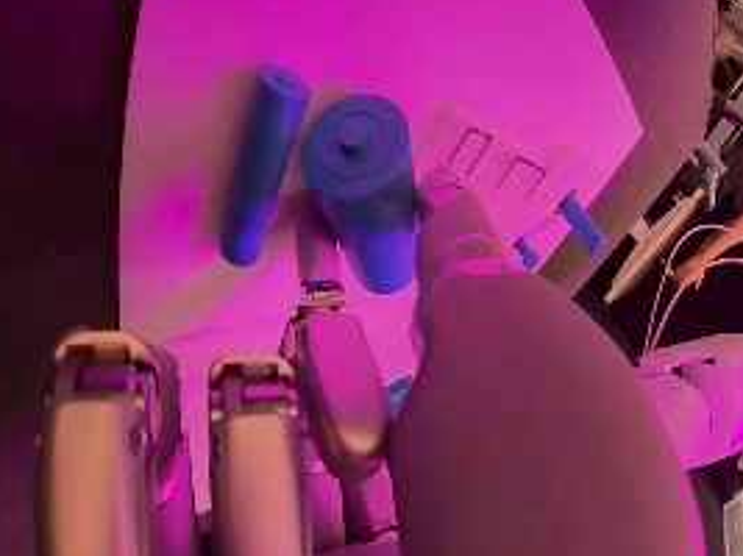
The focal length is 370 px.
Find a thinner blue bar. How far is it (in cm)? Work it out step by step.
Location: (262, 162)
Endpoints: (231, 263), (288, 71)
Apparent span = √((288 - 231)² + (263 - 71)²) = 200 px
Real span ≈ 5.0 cm
Depth = focal length × real span / apparent span = 370 × 5.0 / 200 = 9.2 cm
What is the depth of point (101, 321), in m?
0.107
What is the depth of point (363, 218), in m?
0.111
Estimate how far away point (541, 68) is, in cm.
15.3
